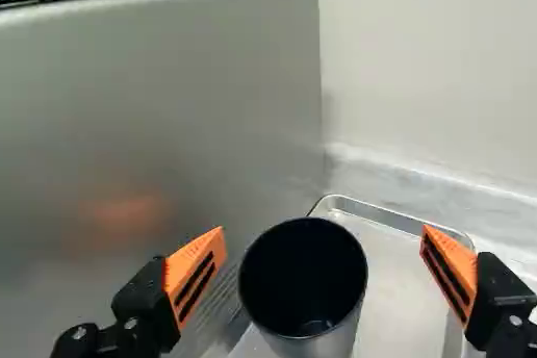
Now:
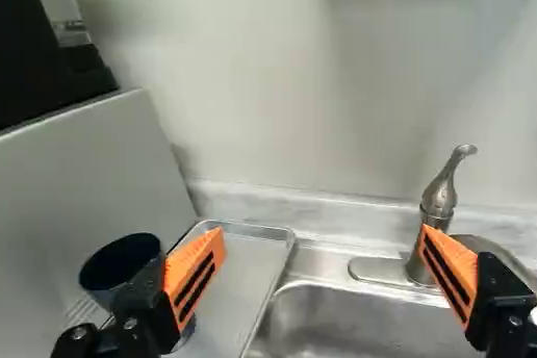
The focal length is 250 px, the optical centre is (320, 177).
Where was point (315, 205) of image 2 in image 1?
[517, 205]
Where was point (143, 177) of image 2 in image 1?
[295, 126]
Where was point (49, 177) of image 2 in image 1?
[196, 101]
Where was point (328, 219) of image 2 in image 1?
[530, 228]
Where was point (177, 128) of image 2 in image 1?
[324, 65]
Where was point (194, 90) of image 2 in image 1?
[371, 1]
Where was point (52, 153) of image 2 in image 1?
[204, 58]
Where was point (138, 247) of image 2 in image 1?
[308, 238]
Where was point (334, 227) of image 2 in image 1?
[534, 242]
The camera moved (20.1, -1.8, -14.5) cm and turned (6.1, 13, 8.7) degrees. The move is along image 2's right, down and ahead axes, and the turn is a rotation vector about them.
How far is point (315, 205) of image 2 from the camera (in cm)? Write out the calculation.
In image 1: (517, 205)
Lens distortion: small
With the camera's turn undone = (517, 205) rotated by (-6.1, -13, -8.7) degrees = (443, 204)
Parallax in x = 443 - 315 = 128 px
Pixels from centre = 443 - 320 = 123 px
Depth = (focal length * move right - pixels from centre * move ahead) / parallax = (250 * 20.1 - 123 * (-14.5)) / 128 = (5025 - (-1783.5)) / 128 = 6808.5 / 128 = 53.2 cm
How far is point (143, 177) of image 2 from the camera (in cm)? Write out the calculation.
In image 1: (295, 126)
Lens distortion: small
With the camera's turn undone = (295, 126) rotated by (-6.1, -13, -8.7) degrees = (231, 160)
Parallax in x = 231 - 143 = 88 px
Pixels from centre = 231 - 320 = -89 px
Depth = (focal length * move right - pixels from centre * move ahead) / parallax = (250 * 20.1 - (-89) * (-14.5)) / 88 = (5025 - 1290.5) / 88 = 3734.5 / 88 = 42.4 cm
